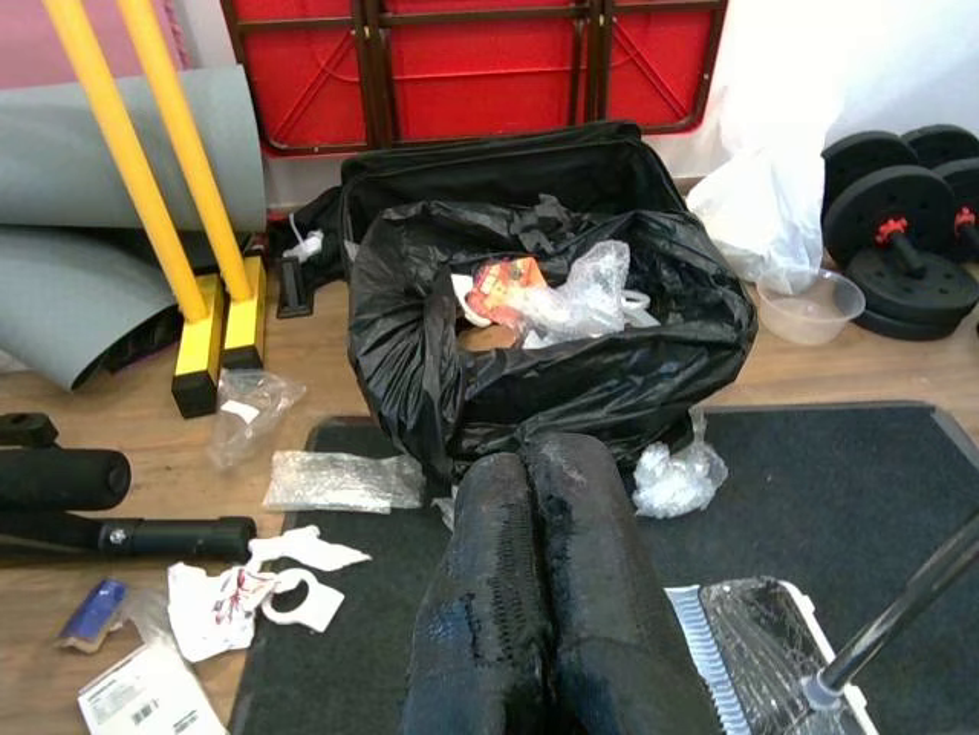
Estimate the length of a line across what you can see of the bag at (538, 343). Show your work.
Actual size ≈ 48.9 cm
Endpoints: (349, 341), (748, 346)
Size in the image = √((748 − 349)² + (346 − 341)²) = 399 px
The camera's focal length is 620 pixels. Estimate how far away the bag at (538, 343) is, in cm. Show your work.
Distance = focal length × actual size / size in the image = 620 × 48.9 / 399 = 76.0 cm
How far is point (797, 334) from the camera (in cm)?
105.9
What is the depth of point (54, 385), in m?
1.029
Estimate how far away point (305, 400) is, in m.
0.987
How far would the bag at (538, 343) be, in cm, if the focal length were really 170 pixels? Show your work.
Distance = focal length × actual size / size in the image = 170 × 48.9 / 399 = 20.8 cm
